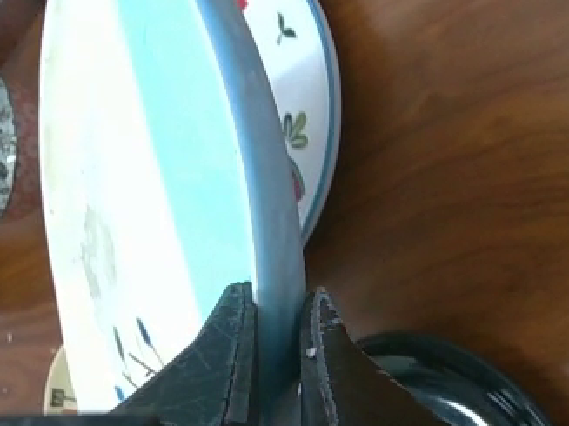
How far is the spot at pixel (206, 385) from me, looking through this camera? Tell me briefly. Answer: Somewhere near 9.0 centimeters.
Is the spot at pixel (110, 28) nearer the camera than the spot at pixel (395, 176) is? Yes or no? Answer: yes
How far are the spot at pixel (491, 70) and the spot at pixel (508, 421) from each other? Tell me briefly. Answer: roughly 13.3 centimeters
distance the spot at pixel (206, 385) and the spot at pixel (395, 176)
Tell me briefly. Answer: About 22.3 centimeters.
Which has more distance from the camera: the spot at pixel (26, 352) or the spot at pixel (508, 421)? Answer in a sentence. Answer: The spot at pixel (26, 352) is the more distant one.
